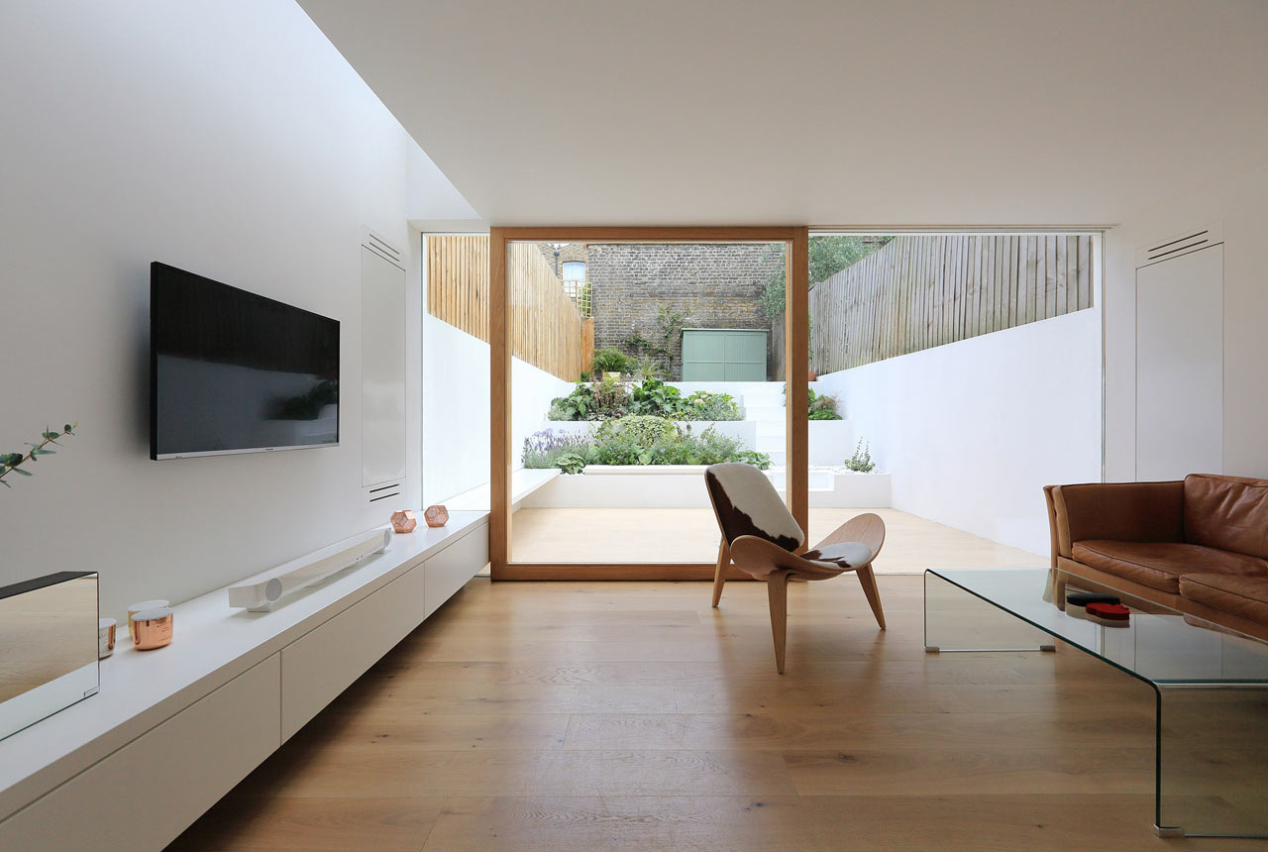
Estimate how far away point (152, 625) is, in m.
1.785
